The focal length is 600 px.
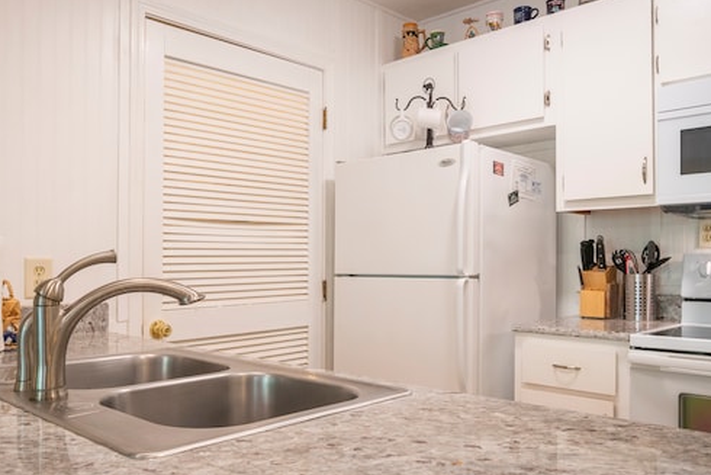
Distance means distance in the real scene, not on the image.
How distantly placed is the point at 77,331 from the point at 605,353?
183 centimetres

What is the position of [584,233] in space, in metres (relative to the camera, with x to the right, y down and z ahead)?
(1.07, -0.02, 2.87)

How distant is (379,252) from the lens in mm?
2669

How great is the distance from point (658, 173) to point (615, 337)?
63 cm

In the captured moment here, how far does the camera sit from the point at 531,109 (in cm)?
268

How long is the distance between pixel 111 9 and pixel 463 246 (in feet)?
5.15

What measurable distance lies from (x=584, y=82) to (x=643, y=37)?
0.85 feet

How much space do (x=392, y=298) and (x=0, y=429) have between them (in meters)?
1.90

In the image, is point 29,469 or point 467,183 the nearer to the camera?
point 29,469

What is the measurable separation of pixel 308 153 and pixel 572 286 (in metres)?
1.41

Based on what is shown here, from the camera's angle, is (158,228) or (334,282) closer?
(158,228)

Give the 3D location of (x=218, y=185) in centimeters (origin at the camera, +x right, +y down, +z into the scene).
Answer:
(-57, -22, 249)

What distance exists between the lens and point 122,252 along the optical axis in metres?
2.14

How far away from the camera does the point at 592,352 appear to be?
2217mm

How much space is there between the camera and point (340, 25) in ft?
10.1

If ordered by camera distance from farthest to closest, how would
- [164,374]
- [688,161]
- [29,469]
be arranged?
[688,161]
[164,374]
[29,469]

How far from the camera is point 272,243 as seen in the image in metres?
2.69

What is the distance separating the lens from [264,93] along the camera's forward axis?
2.70m

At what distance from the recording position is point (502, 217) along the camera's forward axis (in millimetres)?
2546

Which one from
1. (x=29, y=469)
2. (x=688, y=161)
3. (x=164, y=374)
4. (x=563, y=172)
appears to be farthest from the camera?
(x=563, y=172)

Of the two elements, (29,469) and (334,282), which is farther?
(334,282)

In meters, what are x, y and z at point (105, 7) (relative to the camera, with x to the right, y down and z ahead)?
(-0.89, -0.81, 2.14)

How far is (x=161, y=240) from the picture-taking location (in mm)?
2274
